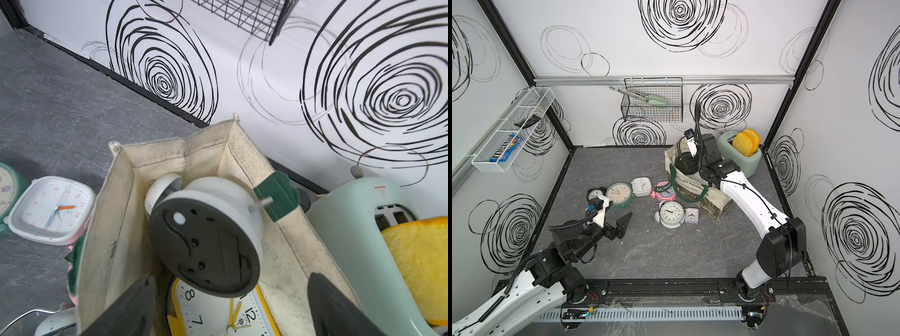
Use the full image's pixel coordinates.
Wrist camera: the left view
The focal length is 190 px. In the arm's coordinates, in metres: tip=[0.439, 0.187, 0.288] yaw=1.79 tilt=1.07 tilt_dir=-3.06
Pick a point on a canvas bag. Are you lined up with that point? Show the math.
Canvas bag: pixel (200, 150)
Where the gripper would land if lowered straight down: (197, 300)
Offset right in the image ≈ -0.022 m
Offset up in the image ≈ 0.120 m
Image right, in the arm's axes = (cos(yaw), sin(yaw)) = (cos(1.79), sin(1.79)) = (-0.217, 0.976)
Image up, in the arm's axes = (-sin(yaw), cos(yaw)) = (-0.976, -0.217)
Move = offset right × image right + offset up × image up = -0.022 × (-0.217, 0.976) + 0.120 × (-0.976, -0.217) = (-0.112, -0.048) m
Target = tip + move = (0.439, 0.187) + (-0.112, -0.048) = (0.327, 0.139) m
Distance to move = √((-0.112)² + (-0.048)²) = 0.122 m
Lined up (within 0.02 m)? 0.122 ≥ 0.02, so no
